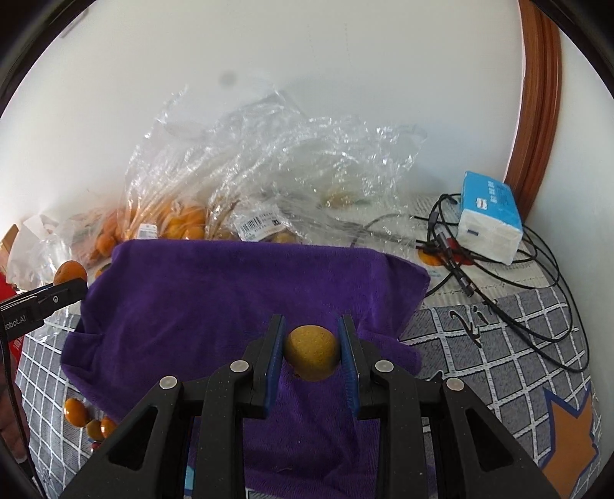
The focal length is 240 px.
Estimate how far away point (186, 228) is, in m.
0.283
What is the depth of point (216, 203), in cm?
29.0
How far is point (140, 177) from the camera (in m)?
0.278
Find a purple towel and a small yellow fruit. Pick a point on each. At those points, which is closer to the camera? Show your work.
Purple towel: pixel (180, 309), depth ≈ 21.9 cm
Small yellow fruit: pixel (312, 351), depth ≈ 9.7 cm
Compare the depths: 9.7 < 21.9
Answer: small yellow fruit
